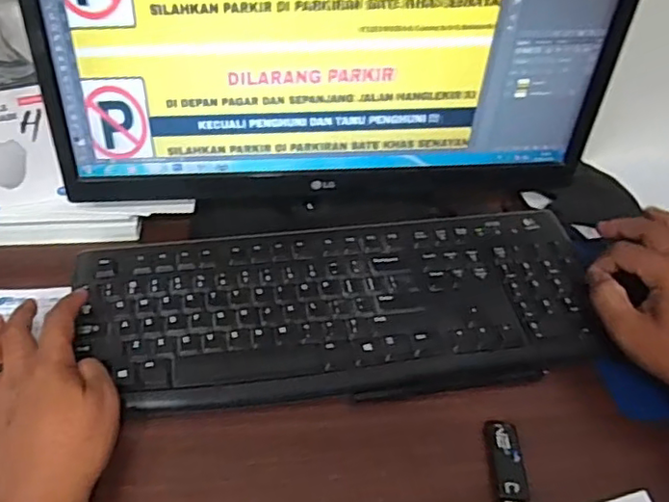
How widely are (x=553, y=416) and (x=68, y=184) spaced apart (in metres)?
0.421

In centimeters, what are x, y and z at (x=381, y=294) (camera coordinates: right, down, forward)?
(3.6, 3.5, 50.9)

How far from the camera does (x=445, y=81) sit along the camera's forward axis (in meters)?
0.469

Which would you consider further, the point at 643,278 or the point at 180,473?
the point at 643,278

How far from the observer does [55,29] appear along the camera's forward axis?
15.25 inches

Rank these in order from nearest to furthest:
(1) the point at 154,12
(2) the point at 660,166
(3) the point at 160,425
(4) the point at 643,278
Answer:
(1) the point at 154,12 → (3) the point at 160,425 → (4) the point at 643,278 → (2) the point at 660,166

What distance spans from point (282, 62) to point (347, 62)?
0.050 meters

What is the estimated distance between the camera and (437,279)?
0.528m

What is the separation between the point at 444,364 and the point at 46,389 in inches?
11.42

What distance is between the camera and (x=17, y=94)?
44.0 centimetres

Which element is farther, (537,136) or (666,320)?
(537,136)

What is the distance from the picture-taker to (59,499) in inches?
13.32

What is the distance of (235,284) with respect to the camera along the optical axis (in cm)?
49.8

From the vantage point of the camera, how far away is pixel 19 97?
44.3 cm

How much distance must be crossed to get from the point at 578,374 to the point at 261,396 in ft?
0.809

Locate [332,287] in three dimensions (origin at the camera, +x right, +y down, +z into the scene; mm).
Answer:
(-4, 30, 507)

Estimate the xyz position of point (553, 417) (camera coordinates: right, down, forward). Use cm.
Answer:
(15.7, 12.0, 47.7)

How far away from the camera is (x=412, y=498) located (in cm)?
42.6

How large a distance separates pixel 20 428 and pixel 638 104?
0.785 m

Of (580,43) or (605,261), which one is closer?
(580,43)

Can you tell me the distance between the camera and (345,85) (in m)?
0.456

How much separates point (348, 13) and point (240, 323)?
0.251m

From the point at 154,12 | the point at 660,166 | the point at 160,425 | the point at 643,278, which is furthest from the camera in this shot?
the point at 660,166
